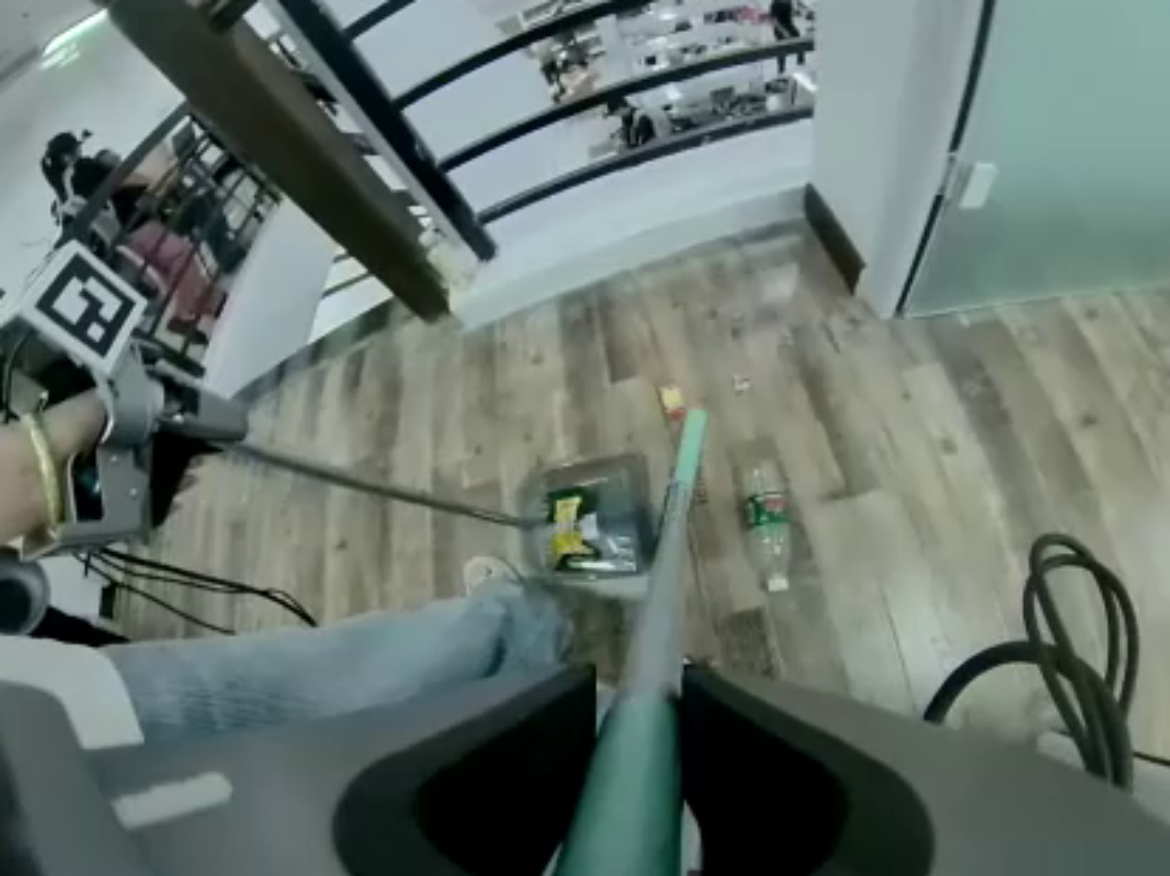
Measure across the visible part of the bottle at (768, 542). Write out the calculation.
Physical size ≈ 26.6 cm
Endpoints: (761, 461), (773, 591)
Apparent size = √((773 − 761)² + (591 − 461)²) = 131 px
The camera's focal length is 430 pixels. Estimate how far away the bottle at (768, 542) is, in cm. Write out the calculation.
Distance from the camera = focal length × physical size / apparent size = 430 × 26.6 / 131 = 87.3 cm
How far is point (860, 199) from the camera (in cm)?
77.3
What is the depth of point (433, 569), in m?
0.997
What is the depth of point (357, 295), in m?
2.940
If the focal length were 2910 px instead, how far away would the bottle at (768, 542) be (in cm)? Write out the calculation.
Distance from the camera = focal length × physical size / apparent size = 2910 × 26.6 / 131 = 590.9 cm
